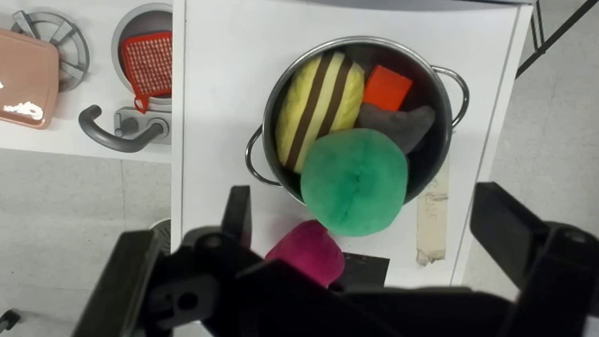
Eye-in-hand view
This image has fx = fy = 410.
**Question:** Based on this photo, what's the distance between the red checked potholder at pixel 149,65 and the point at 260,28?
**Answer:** 46 centimeters

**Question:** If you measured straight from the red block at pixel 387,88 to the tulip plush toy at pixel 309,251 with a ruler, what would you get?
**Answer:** 13 centimeters

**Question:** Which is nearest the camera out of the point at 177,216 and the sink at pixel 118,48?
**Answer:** the point at 177,216

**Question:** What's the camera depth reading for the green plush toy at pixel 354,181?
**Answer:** 23 centimeters

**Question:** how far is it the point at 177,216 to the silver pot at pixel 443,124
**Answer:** 22 centimeters

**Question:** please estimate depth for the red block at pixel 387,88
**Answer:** 29 centimeters

